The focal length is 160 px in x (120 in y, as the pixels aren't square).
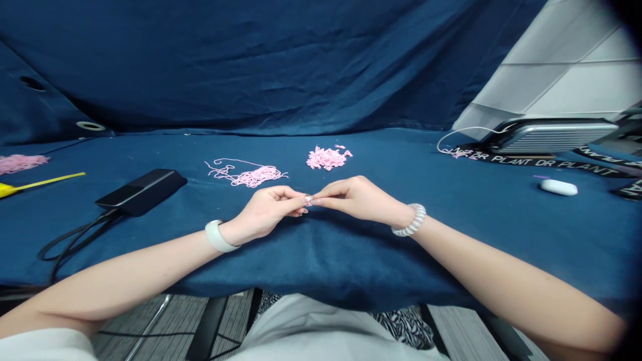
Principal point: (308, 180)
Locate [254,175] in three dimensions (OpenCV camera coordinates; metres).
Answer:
(-0.135, -0.016, 0.395)

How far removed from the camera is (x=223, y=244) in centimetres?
19.6

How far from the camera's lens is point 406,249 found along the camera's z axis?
0.776 ft

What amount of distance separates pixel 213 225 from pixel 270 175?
220 millimetres

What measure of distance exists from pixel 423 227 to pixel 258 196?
0.213 m

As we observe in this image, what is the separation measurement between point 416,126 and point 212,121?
0.870 m

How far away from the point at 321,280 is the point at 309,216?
118mm

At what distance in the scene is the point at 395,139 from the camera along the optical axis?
1.883ft

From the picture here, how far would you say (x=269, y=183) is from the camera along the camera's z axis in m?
0.383

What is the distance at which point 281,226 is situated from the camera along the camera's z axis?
0.885ft

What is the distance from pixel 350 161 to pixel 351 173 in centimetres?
6.8

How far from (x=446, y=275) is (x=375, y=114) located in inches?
24.23

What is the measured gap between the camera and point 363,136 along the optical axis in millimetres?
604

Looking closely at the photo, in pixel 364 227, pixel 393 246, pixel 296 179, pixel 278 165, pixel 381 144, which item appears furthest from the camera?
pixel 381 144

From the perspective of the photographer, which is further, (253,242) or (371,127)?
(371,127)

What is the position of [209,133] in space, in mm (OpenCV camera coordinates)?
(-407, -257, 653)

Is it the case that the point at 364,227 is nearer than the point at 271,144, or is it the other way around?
the point at 364,227

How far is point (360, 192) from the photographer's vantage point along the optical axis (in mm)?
194

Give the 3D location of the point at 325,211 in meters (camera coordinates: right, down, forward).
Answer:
(0.032, 0.077, 0.288)

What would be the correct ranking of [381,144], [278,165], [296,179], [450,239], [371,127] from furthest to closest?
[371,127], [381,144], [278,165], [296,179], [450,239]

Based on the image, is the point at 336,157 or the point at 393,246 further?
the point at 336,157

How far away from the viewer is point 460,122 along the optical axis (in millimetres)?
586

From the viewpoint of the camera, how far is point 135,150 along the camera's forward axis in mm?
565
